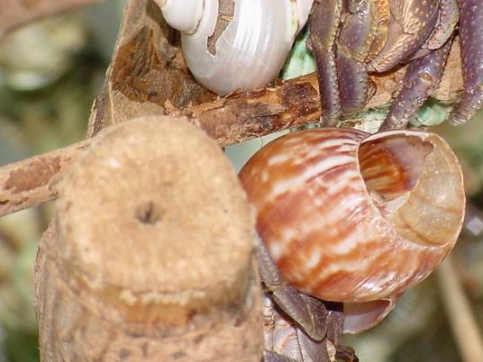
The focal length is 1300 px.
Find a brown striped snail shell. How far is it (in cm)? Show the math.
Location: (356, 212)
Opposite edges: (250, 200), (460, 223)
Size in pixels = sqrt((460 - 250)^2 + (223 - 200)^2) = 211 px
Actual size ≈ 3.3 cm
Depth = focal length * actual size / size in pixels = 1300 * 3.3 / 211 = 20.3 cm
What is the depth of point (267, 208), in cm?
20.1
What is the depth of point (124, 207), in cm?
17.1
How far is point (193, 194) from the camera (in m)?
0.17
